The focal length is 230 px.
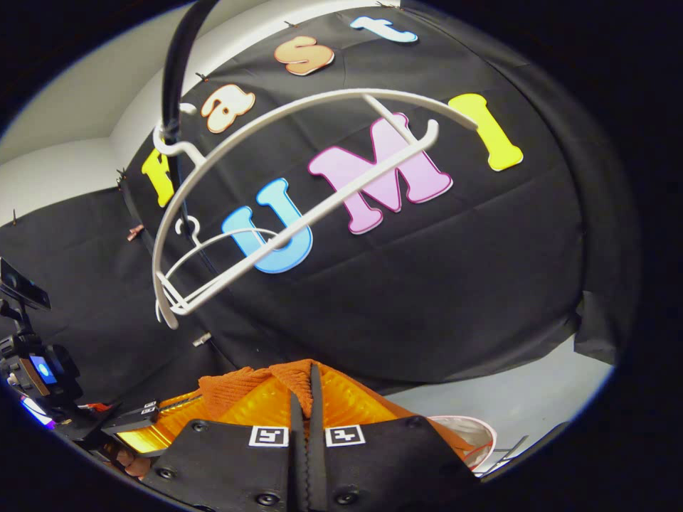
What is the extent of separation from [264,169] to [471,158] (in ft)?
2.084

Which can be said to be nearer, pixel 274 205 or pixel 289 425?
pixel 289 425

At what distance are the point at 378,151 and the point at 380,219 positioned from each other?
21.5 centimetres

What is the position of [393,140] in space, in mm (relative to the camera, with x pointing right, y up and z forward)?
(156, 354, 538)

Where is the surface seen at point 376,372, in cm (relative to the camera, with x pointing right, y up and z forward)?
(16.2, -53.7, 82.2)

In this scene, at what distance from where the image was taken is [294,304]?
2.531 feet

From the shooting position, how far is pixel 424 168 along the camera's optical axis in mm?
551

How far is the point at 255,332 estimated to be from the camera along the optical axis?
90.0 centimetres

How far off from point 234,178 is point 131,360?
1069 mm

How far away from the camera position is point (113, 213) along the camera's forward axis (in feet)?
2.318

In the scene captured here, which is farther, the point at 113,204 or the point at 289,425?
the point at 113,204

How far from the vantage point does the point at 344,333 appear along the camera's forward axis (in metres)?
0.773

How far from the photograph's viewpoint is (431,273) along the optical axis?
645 millimetres

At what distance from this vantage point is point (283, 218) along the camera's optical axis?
690mm

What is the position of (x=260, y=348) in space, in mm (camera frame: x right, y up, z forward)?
(-367, -496, 933)

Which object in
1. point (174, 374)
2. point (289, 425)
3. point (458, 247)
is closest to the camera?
point (289, 425)

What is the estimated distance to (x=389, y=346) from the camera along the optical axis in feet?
2.497

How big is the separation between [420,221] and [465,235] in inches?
5.73

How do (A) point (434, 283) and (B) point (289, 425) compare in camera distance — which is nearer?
(B) point (289, 425)

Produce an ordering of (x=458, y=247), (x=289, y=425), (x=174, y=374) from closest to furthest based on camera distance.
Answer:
(x=289, y=425)
(x=458, y=247)
(x=174, y=374)

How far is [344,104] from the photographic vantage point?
546 mm

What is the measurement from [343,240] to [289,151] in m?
0.356

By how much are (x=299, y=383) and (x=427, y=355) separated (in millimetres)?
817
